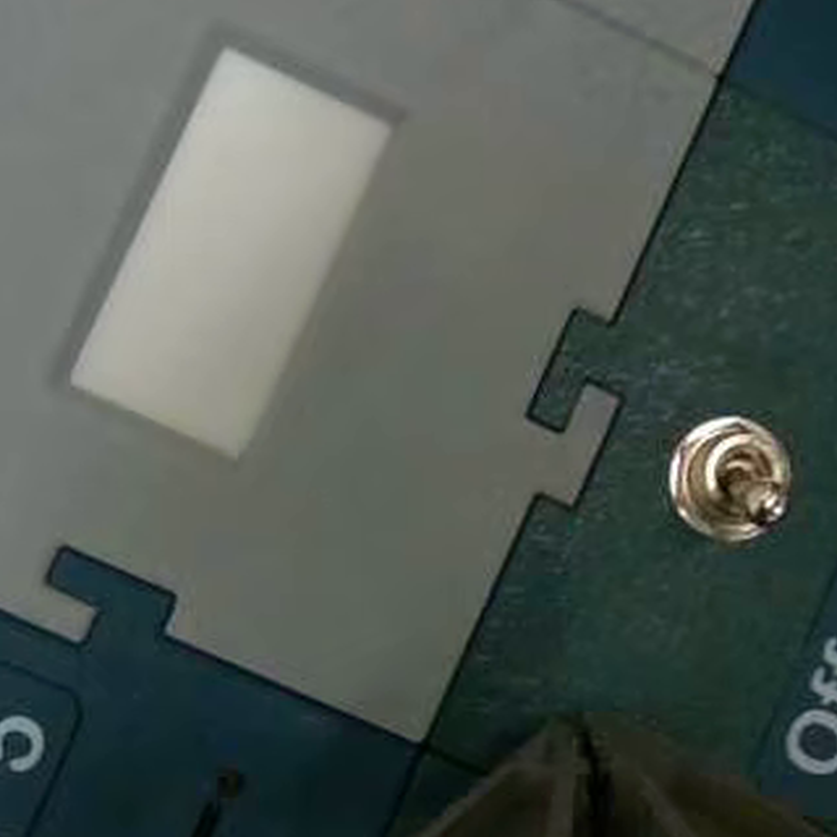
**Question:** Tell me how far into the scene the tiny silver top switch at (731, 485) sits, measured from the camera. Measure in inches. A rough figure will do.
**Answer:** ~6 inches

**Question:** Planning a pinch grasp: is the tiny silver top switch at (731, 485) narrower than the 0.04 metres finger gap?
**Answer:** yes

